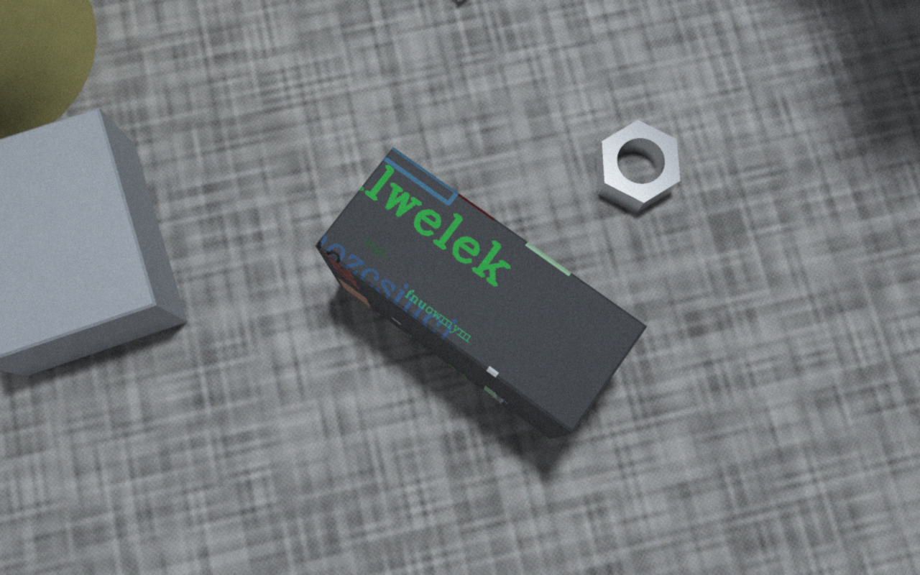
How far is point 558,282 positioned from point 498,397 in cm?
5.6

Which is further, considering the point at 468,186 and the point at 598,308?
the point at 468,186

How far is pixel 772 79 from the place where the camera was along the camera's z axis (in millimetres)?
323

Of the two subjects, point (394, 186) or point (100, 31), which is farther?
point (100, 31)

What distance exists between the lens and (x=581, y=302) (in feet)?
0.813

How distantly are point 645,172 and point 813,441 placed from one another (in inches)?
4.25

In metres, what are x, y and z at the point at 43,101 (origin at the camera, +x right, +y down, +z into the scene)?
(-0.143, -0.064, 0.305)

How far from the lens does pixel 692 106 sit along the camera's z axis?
1.052 ft

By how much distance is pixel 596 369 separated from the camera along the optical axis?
24.4cm

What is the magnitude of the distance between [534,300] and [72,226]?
0.145 m

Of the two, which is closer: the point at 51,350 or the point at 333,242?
the point at 333,242

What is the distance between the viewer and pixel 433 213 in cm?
25.2

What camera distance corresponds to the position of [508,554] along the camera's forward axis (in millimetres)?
290

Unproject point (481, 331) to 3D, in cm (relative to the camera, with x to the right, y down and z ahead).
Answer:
(0.6, 1.2, 24.6)

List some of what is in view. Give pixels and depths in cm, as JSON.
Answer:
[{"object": "nut", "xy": [645, 145], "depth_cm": 30.9}]

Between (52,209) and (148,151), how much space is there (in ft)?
0.160

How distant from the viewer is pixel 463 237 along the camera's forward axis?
25.1 centimetres

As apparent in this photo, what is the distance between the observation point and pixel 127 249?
27.4 centimetres
